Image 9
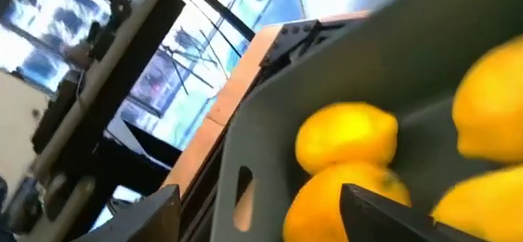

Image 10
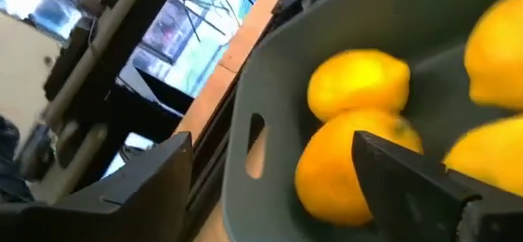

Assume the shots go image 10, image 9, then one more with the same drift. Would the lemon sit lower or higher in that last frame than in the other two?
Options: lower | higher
lower
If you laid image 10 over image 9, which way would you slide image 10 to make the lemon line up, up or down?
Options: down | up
down
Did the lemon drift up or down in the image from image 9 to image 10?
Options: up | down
up
